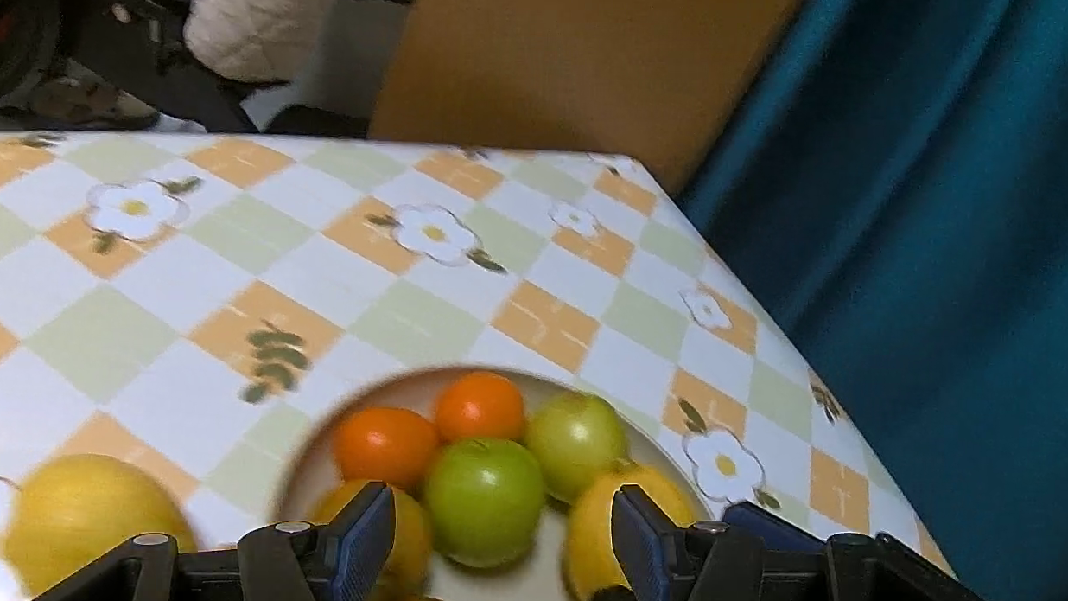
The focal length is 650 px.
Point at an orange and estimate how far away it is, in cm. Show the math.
Position in the image: (479, 406)
Edge pixels: (436, 408), (524, 405)
Span in pixels = sqrt((524 - 436)**2 + (408 - 405)**2) = 88 px
Physical span ~ 3.7 cm
Distance from the camera = focal length * physical span / span in pixels = 650 * 3.7 / 88 = 27.3 cm
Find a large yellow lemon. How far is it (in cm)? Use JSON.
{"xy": [81, 503], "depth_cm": 15.4}
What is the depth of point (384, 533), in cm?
13.1
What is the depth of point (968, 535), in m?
0.405
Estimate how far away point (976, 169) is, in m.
0.403
